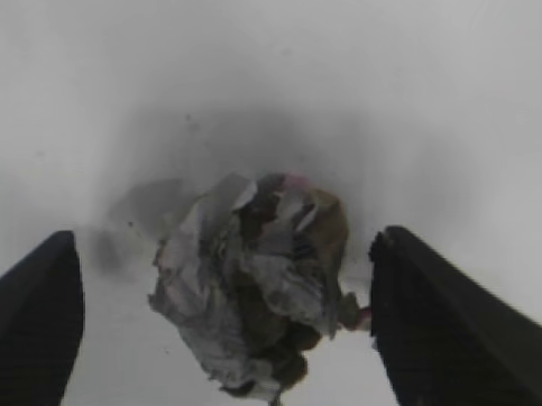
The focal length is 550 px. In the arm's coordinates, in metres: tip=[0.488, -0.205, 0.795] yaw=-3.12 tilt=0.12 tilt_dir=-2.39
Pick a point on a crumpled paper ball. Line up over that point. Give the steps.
Crumpled paper ball: at (253, 291)
Going straight down, the gripper lands at: (225, 244)
Error right in the image ~ 0.005 m
Error up in the image ~ -0.008 m
Image right, in the arm's axes = (cos(yaw), sin(yaw)) = (cos(-3.12), sin(-3.12)) = (-1.000, -0.022)
Image up, in the arm's axes = (-sin(yaw), cos(yaw)) = (0.022, -1.000)
Move = error right * image right + error up * image up = 0.005 * (-1.000, -0.022) + (-0.008) * (0.022, -1.000) = (-0.005, 0.008) m
Goal = tip + move = (0.488, -0.205) + (-0.005, 0.008) = (0.483, -0.197) m
Length of the move = sqrt((-0.005)**2 + 0.008**2) = 0.009 m
Lined up before moving (within 0.02 m)? 0.009 < 0.02, so yes
